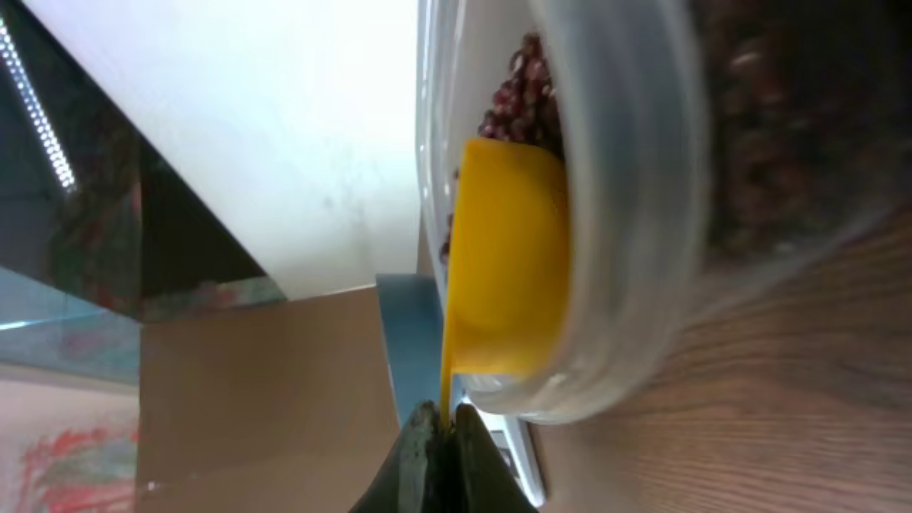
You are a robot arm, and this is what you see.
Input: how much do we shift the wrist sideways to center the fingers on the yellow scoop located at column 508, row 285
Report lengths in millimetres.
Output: 12 to the right
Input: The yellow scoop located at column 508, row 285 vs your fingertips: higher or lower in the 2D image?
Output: higher
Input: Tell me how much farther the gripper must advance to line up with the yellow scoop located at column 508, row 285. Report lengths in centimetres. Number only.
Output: 1.7
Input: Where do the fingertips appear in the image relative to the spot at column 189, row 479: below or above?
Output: above
